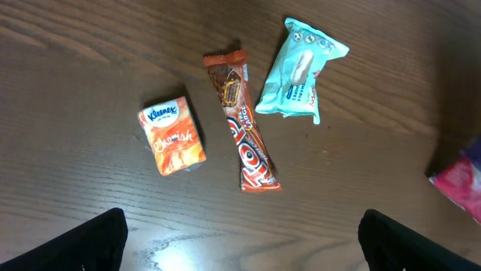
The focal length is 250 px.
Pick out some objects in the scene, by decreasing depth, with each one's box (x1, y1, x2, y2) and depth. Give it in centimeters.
pink plastic package: [429, 138, 481, 224]; 35.5 cm
light blue plastic packet: [256, 18, 349, 124]; 28.6 cm
red snack bar: [204, 50, 282, 192]; 27.5 cm
orange tissue packet: [138, 97, 207, 175]; 25.6 cm

